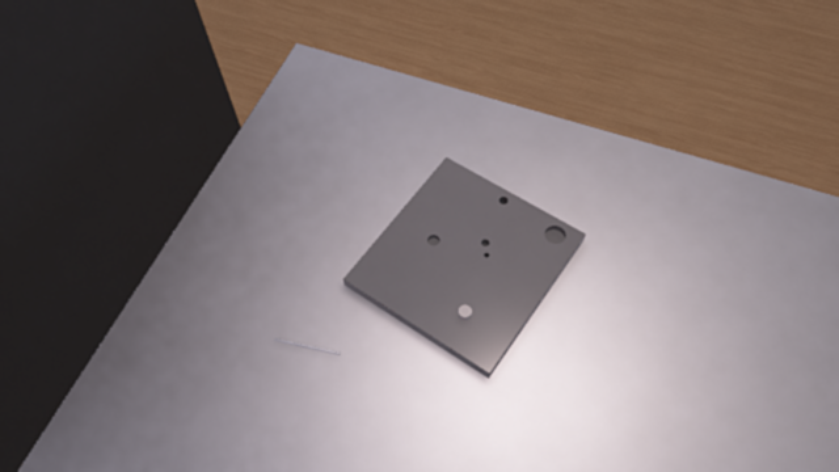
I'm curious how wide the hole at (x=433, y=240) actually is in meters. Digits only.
0.015
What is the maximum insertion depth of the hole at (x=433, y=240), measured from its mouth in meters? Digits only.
0.008
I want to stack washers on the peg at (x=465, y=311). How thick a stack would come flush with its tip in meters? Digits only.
0.008
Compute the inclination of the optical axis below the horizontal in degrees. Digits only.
59
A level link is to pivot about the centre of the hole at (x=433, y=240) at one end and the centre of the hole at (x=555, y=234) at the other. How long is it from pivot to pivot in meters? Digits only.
0.142
